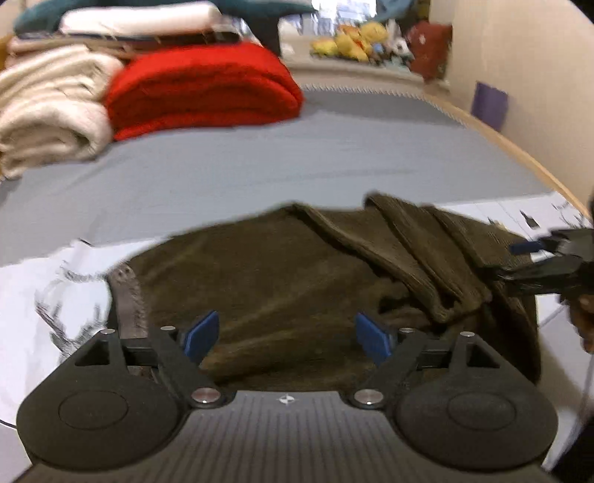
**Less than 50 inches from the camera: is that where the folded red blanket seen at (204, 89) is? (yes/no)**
yes

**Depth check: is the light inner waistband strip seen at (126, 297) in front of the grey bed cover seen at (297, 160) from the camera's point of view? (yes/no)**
yes

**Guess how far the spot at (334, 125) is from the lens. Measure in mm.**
722 millimeters.

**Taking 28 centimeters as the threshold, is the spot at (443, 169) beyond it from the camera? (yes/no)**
yes

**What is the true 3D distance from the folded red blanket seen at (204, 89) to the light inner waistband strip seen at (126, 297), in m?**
0.536 meters or so.

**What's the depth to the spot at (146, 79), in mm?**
I'd estimate 516 millimeters.

